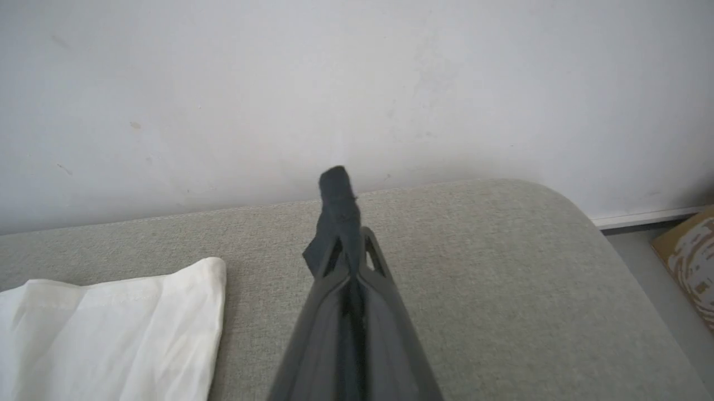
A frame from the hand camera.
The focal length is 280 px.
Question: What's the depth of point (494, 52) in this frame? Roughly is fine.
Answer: 26 cm

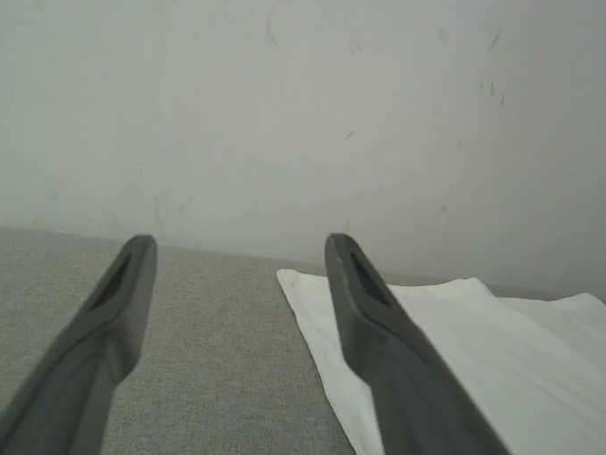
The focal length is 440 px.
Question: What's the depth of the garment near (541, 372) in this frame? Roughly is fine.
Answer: 38 cm

